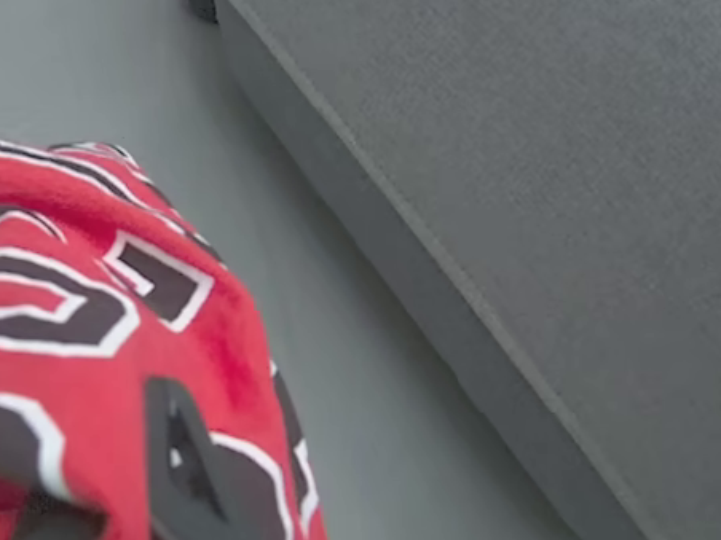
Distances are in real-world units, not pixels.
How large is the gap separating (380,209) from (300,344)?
0.363 feet

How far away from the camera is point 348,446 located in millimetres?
516

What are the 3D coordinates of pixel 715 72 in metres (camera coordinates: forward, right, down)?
(0.347, 0.131, -0.074)

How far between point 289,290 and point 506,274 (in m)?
0.180

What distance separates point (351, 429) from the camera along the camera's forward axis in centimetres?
52.6

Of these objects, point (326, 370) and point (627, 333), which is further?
point (326, 370)

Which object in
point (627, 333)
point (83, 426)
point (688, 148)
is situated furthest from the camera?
point (627, 333)

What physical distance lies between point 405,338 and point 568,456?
166 mm

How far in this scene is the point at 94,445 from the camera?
0.076m

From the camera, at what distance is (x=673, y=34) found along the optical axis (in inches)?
13.93

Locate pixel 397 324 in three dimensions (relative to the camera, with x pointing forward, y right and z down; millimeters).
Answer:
(590, 26, 40)

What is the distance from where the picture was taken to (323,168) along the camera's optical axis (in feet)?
1.756

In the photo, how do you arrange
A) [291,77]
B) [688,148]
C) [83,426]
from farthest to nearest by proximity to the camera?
1. [291,77]
2. [688,148]
3. [83,426]

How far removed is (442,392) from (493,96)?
0.233 metres

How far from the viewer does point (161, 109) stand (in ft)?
2.031

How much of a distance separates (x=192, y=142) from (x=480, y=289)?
0.273 metres

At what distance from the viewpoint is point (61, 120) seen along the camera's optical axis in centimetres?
57.0

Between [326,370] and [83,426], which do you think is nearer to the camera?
[83,426]

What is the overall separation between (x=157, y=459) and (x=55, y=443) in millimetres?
12

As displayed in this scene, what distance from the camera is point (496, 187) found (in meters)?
0.426

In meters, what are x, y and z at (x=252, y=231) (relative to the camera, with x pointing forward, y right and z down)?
(0.584, -0.078, -0.029)

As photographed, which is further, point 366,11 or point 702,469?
point 366,11

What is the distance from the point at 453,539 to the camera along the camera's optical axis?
51.2 centimetres
